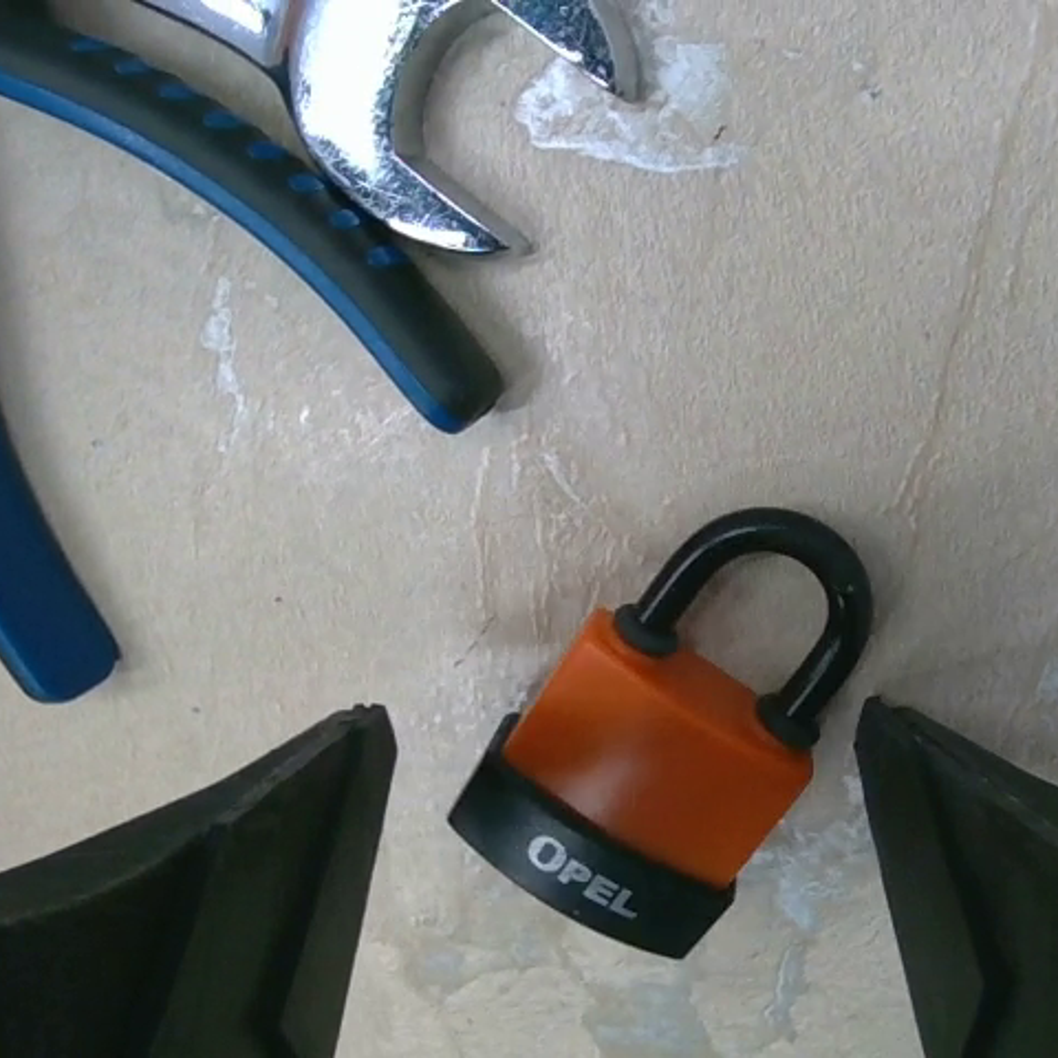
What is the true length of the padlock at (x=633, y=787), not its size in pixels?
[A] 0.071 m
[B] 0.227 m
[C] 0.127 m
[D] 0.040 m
[A] 0.071 m
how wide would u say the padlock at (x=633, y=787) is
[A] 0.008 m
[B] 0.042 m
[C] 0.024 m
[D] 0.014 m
[B] 0.042 m
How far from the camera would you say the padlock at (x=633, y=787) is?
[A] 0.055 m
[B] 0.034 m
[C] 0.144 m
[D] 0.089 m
[C] 0.144 m
